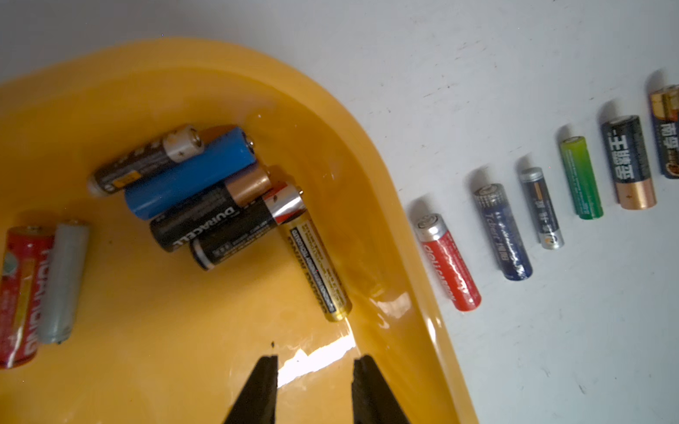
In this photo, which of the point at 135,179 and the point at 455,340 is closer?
the point at 135,179

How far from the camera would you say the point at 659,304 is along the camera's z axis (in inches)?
8.03

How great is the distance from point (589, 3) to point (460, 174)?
0.369ft

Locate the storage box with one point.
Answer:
[221,61]

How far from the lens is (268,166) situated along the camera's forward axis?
0.406 ft

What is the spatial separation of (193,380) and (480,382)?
15.2 cm

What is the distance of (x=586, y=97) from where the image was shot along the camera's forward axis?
0.556 ft

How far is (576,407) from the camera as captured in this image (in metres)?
0.195

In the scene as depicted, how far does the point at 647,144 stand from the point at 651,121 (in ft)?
0.041

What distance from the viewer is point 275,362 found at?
0.095 m

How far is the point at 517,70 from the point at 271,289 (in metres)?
0.161

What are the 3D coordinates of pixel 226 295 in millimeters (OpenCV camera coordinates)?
(-50, 34, 126)

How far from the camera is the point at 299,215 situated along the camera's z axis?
0.122m

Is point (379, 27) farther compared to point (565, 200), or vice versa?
point (565, 200)

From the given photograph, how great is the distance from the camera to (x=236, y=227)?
4.41 inches

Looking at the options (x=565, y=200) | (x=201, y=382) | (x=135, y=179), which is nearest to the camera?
(x=135, y=179)

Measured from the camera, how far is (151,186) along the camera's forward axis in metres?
0.103

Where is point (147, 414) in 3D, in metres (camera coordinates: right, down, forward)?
(-0.084, 0.083, 0.123)
